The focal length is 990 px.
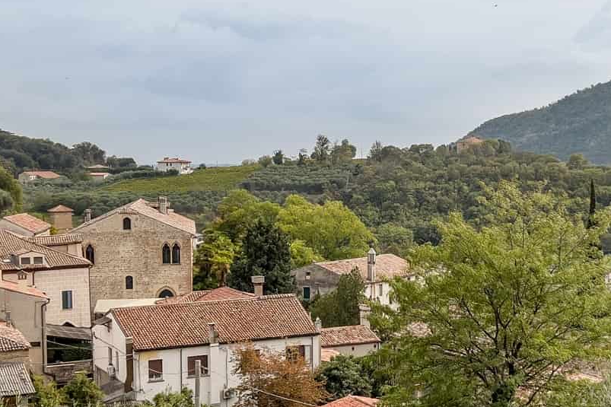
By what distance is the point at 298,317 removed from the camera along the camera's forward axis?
147ft

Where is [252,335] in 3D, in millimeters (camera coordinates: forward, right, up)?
(42958, -2232, -5666)

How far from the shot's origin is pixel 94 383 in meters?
40.5

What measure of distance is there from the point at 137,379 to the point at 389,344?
60.2 ft

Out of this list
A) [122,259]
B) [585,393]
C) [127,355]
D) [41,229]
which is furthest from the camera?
[41,229]

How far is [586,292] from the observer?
24.4 meters

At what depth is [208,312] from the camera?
43.7 meters

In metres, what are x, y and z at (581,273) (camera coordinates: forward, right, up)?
(23.98, 6.85, -1.73)

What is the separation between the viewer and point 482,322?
24.3 meters

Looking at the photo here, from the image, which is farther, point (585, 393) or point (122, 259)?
point (122, 259)

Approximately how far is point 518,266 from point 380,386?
65.6 ft

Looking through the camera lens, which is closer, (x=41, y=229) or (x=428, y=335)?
(x=428, y=335)

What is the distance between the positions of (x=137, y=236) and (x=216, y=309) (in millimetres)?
16804

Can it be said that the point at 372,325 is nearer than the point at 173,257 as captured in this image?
Yes

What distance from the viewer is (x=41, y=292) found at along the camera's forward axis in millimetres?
51588

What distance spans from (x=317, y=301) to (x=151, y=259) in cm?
999

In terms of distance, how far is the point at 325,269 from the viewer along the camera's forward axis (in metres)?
69.4

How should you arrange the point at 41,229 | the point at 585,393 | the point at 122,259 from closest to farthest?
the point at 585,393
the point at 122,259
the point at 41,229

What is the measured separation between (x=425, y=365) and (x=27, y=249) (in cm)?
3457

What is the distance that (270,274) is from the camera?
62.4 meters

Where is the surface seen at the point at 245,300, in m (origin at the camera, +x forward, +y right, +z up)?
(45.77, -2.67, -4.47)

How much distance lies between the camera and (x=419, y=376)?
24.3 meters

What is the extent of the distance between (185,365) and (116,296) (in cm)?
1882
